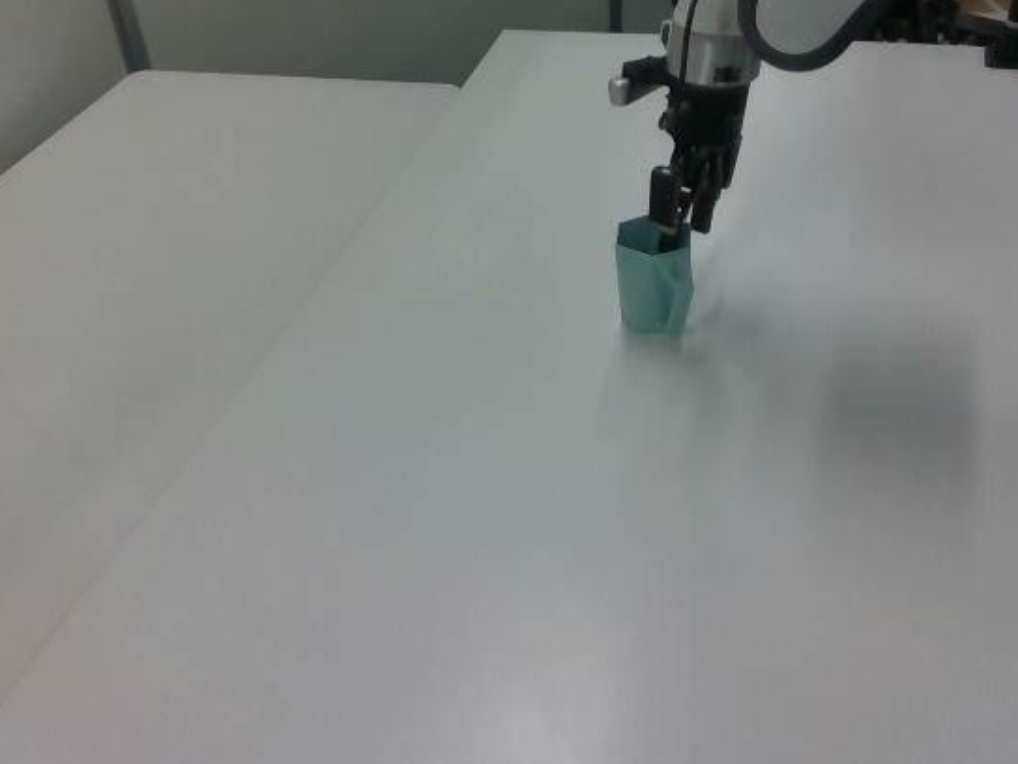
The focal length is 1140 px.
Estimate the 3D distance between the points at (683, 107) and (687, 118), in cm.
1.1
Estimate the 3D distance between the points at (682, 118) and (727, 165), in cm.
11.5
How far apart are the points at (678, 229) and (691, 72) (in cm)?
16.5
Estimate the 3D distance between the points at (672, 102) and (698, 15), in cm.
9.2
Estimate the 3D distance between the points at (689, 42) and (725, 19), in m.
0.038
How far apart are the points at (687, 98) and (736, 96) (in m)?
0.045
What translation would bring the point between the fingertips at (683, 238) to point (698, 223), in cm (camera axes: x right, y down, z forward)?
1.9, -1.7, 1.6
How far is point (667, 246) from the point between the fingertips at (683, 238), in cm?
4.2
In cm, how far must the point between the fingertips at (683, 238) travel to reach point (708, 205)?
4.3
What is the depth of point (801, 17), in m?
0.903
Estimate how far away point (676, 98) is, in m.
1.091
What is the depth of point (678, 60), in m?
1.064
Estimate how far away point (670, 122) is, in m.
1.106
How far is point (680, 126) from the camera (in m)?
1.096
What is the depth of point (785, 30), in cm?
91.3
